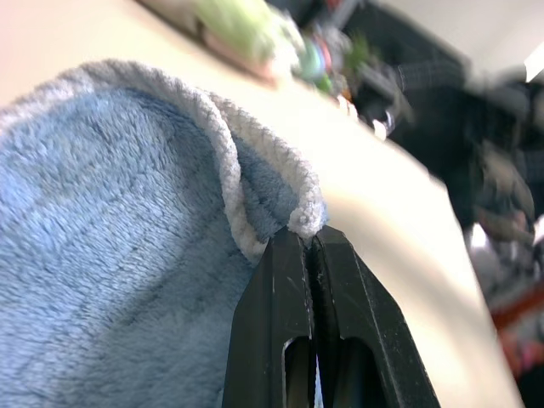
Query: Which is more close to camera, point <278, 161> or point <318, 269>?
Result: Point <318, 269>
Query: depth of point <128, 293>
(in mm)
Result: Approx. 90 millimetres
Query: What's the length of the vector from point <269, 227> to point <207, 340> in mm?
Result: Approx. 36 millimetres
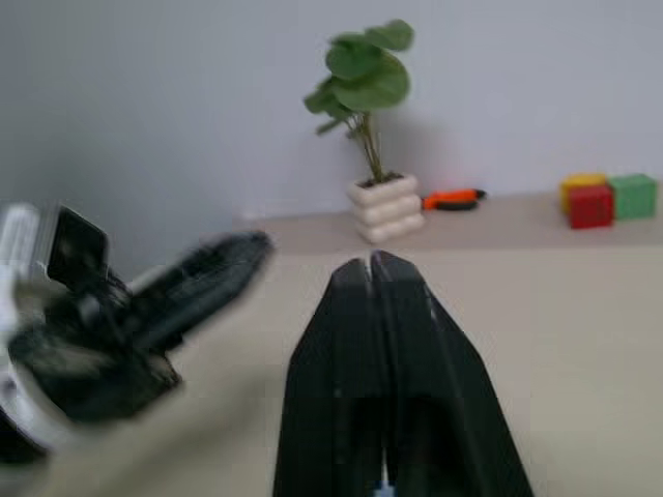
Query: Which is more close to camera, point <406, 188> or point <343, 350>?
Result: Point <343, 350>
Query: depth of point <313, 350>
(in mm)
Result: Approx. 67 millimetres
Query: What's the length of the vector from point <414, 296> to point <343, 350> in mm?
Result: Approx. 17 millimetres
